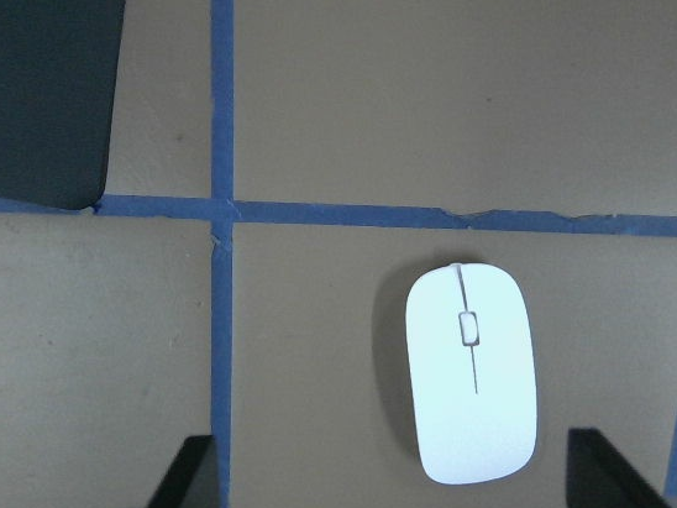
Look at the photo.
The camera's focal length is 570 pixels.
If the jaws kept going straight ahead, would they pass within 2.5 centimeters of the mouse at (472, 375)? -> Nope.
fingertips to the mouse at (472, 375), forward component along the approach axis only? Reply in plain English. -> Still 9.9 centimeters.
